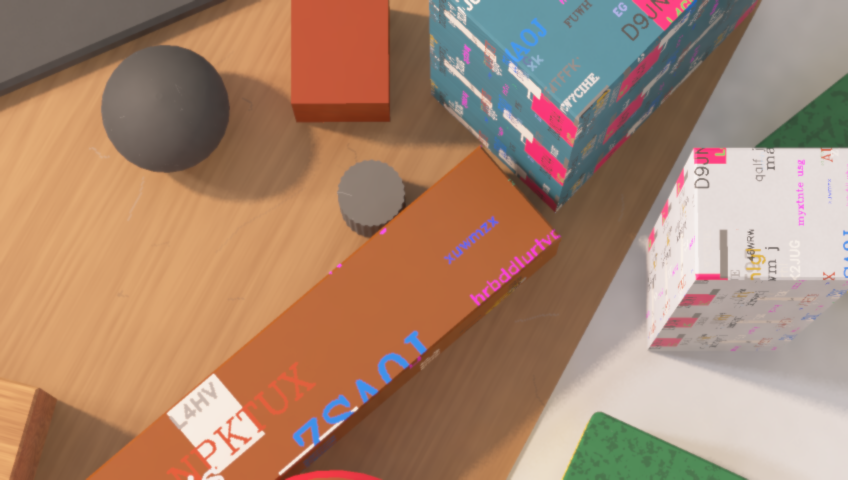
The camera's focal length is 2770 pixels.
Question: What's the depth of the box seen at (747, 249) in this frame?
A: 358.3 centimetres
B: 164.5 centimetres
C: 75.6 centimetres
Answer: C

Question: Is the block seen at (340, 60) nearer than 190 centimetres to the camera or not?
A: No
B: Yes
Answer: B

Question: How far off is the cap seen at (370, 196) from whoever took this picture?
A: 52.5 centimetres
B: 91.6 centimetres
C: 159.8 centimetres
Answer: B

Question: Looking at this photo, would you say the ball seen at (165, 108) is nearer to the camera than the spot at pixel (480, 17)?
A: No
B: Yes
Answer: A

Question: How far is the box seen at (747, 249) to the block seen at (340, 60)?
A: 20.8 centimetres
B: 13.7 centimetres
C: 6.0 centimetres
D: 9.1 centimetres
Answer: A

